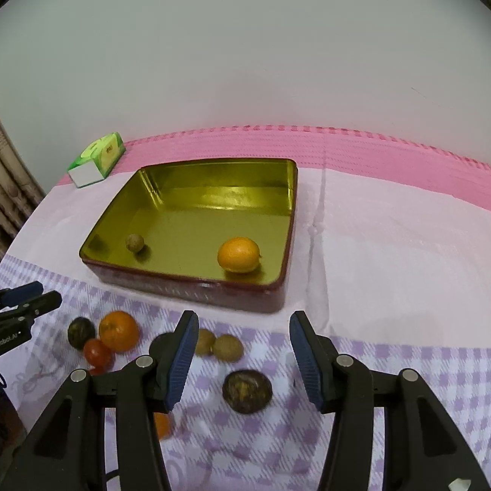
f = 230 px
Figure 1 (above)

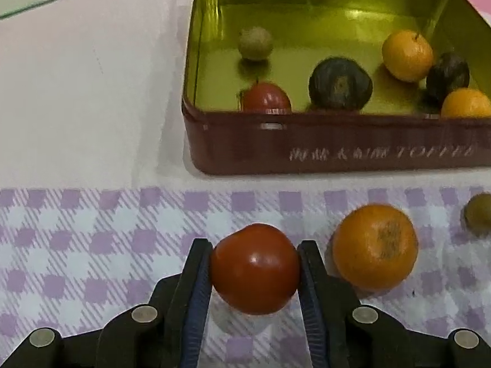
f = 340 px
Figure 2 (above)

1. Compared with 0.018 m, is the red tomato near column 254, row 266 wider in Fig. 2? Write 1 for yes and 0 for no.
1
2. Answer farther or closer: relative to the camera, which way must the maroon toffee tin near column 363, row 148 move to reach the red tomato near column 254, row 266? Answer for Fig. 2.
Closer.
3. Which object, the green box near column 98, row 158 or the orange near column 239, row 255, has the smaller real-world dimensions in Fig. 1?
The orange.
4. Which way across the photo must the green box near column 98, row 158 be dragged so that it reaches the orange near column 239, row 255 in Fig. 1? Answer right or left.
Right.
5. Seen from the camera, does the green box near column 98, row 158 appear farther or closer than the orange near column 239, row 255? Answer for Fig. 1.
Farther.
